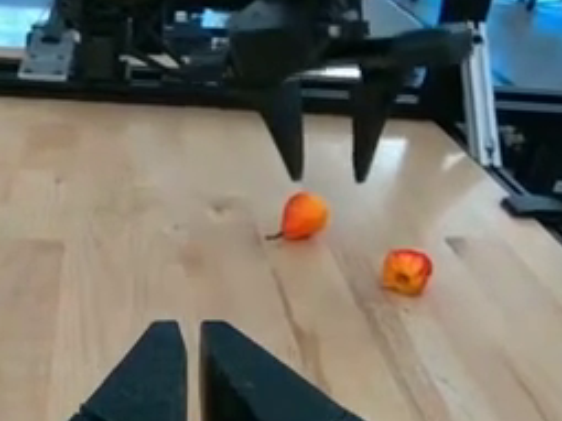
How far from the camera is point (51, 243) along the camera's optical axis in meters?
0.471

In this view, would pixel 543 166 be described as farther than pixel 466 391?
Yes

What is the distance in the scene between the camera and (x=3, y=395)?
33.8cm

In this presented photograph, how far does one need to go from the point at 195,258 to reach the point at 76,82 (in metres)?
0.318

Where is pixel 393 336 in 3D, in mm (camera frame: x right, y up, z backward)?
(64, -75, -447)

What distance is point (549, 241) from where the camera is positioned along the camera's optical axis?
593mm

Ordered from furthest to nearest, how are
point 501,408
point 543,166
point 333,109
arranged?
1. point 543,166
2. point 333,109
3. point 501,408

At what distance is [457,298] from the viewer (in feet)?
1.635

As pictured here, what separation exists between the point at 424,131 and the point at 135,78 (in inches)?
11.90

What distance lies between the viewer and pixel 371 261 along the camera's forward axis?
1.719ft

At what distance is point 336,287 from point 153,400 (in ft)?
1.347

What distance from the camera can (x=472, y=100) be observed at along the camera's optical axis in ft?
2.477

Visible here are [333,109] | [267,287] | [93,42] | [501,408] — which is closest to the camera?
[501,408]

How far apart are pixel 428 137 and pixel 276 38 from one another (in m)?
0.374

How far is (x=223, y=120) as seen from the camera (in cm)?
72.1

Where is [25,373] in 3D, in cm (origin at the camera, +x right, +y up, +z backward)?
(-13.3, -8.6, -35.6)

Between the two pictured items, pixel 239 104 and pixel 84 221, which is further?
pixel 239 104

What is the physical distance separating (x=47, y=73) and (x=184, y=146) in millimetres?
186

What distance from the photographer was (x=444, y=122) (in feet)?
2.653

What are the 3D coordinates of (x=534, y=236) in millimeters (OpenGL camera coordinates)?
(187, -21, -597)

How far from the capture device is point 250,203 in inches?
22.41

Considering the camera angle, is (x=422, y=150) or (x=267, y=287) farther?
(x=422, y=150)

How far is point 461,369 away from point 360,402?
7.3 centimetres
